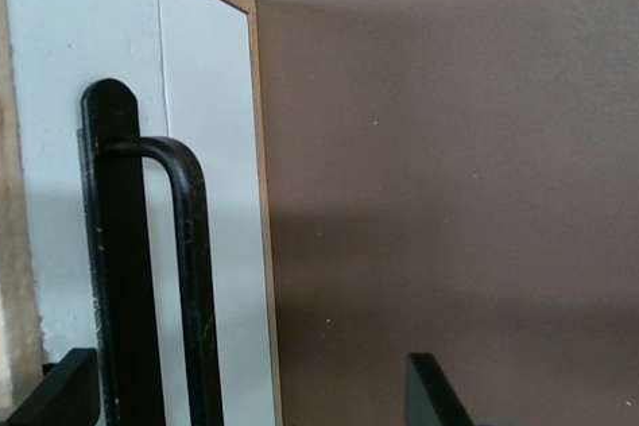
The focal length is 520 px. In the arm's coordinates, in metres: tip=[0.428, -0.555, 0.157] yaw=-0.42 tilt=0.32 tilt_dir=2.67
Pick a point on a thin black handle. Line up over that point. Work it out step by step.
Thin black handle: pixel (189, 287)
Going straight down, the gripper lands at: (354, 267)
Gap right in the picture ~ -0.022 m
Gap up in the picture ~ 0.029 m (measured in the arm's xy plane; from this camera angle, the point appears below the landing spot)
Picture right, in the arm's axes = (cos(yaw), sin(yaw)) = (cos(-0.42), sin(-0.42)) = (0.913, -0.408)
Picture up, in the arm's axes = (-sin(yaw), cos(yaw)) = (0.408, 0.913)
Move = gap right * picture right + gap up * picture up = -0.022 * (0.913, -0.408) + 0.029 * (0.408, 0.913) = (-0.008, 0.035) m
Goal = tip + move = (0.428, -0.555) + (-0.008, 0.035) = (0.420, -0.520) m
Distance to move = sqrt((-0.008)**2 + 0.035**2) = 0.036 m
Lined up before the move (within 0.02 m)? 0.036 >= 0.02, so no
